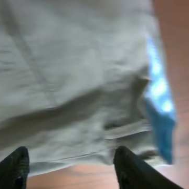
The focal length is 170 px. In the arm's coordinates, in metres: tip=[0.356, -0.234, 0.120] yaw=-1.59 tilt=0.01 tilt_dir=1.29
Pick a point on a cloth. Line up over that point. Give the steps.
Cloth: at (35, 68)
Spot straight below the gripper: (73, 79)
Gap right in the image ≈ -0.044 m
Gap up in the image ≈ 0.012 m
Image right, in the arm's axes = (cos(yaw), sin(yaw)) = (cos(-1.59), sin(-1.59)) = (-0.019, -1.000)
Image up, in the arm's axes = (-sin(yaw), cos(yaw)) = (1.000, -0.019)
Move = gap right × image right + gap up × image up = -0.044 × (-0.019, -1.000) + 0.012 × (1.000, -0.019) = (0.013, 0.044) m
Goal = tip + move = (0.356, -0.234) + (0.013, 0.044) = (0.369, -0.190) m
Distance to move = √(0.013² + 0.044²) = 0.046 m
Already lined up (within 0.02 m)? 0.046 ≥ 0.02, so no
